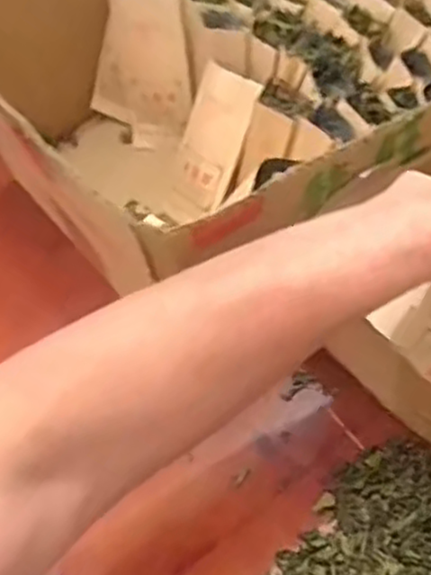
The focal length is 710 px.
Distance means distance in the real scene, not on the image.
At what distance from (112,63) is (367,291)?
31.8cm

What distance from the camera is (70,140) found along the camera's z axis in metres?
0.580

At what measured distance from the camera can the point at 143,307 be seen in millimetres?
295

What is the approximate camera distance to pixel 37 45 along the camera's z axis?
1.771 ft

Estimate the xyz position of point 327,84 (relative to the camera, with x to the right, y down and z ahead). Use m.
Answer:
(0.068, -0.122, 0.437)

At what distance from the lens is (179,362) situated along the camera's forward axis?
0.284 meters

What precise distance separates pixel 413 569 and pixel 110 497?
0.174 meters

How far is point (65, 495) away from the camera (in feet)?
0.905

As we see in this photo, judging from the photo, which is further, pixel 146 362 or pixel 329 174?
pixel 329 174

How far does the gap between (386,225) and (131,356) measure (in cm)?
13.1

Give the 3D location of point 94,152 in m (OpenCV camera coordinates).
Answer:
(-0.091, -0.102, 0.576)

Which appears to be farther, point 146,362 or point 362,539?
point 362,539

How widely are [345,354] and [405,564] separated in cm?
11.8

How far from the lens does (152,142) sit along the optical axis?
0.560m

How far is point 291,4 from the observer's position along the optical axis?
0.506 m

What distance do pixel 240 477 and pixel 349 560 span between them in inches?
3.16

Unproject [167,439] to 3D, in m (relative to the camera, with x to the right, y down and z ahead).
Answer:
(-0.019, 0.063, 0.298)

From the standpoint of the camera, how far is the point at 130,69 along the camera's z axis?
0.532 meters

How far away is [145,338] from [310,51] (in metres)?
0.249

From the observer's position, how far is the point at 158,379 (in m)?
0.282
